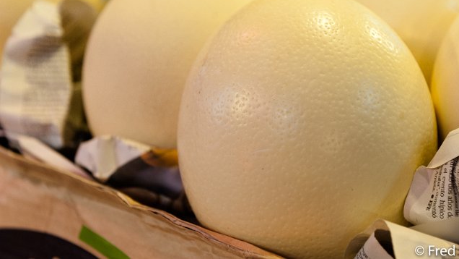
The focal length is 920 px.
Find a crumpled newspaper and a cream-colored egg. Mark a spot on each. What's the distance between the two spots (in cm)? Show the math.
Crumpled newspaper: pixel (136, 172), depth: about 59.5 cm
Cream-colored egg: pixel (153, 49), depth: about 59.9 cm
Offset across the image: about 8.0 cm
Depth offset = 59.9 - 59.5 = 0.4 cm
Distance = sqrt(offset across the image^2 + depth offset^2) = sqrt(8.0^2 + 0.4^2) = 8.0 cm
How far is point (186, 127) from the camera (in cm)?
52.6
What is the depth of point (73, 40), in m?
0.722
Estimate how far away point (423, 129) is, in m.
0.516
